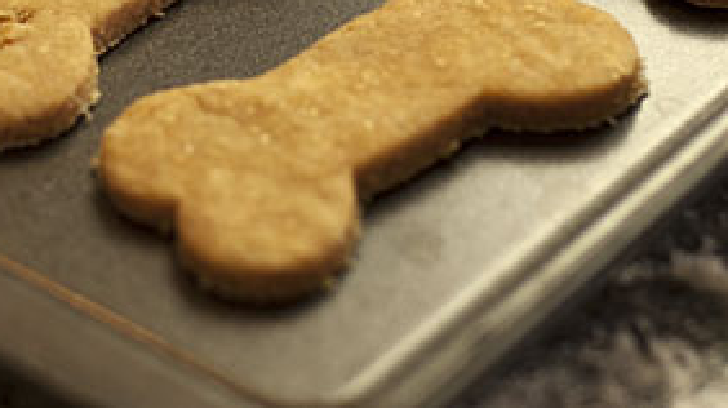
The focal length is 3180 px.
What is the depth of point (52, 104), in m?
0.480
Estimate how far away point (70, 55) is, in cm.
48.9
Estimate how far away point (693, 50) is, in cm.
49.3
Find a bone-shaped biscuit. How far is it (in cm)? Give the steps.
Position in the image: (362, 117)
Edges: (140, 220), (605, 14)
Size in the image = √((605 - 140)² + (220 - 14)²) = 509 px
True size ≈ 7.6 cm
Depth = focal length · true size / size in the image = 3180 · 7.6 / 509 = 47.5 cm
